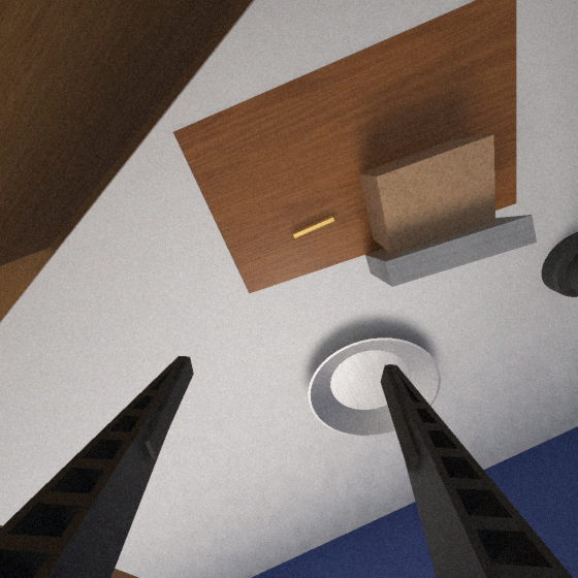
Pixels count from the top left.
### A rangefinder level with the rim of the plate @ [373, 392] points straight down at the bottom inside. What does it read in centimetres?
2

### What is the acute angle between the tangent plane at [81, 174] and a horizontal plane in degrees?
90

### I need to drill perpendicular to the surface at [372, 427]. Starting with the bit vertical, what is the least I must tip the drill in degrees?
33

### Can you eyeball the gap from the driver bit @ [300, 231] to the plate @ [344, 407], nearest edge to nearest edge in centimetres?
17

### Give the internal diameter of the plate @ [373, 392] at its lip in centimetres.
20

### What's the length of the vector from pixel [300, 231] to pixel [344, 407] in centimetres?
32

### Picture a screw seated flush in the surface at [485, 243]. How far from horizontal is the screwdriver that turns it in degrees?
75

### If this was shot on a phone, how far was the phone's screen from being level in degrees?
25

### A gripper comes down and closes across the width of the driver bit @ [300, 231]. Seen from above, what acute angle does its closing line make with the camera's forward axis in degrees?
24

